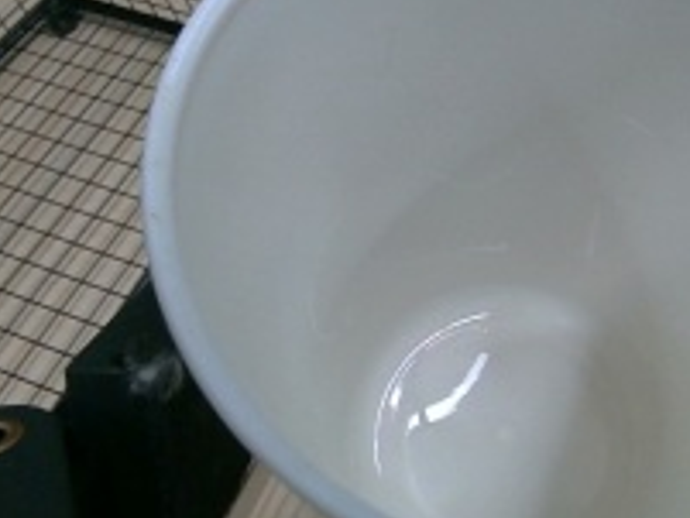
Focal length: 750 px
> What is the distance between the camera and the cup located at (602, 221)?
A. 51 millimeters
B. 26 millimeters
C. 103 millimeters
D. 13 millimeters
C. 103 millimeters
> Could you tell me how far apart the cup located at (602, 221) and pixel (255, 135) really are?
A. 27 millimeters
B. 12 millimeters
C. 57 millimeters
C. 57 millimeters
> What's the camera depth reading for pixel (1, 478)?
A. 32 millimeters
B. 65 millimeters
B. 65 millimeters
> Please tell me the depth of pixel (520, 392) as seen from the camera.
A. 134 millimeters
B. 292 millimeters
A. 134 millimeters
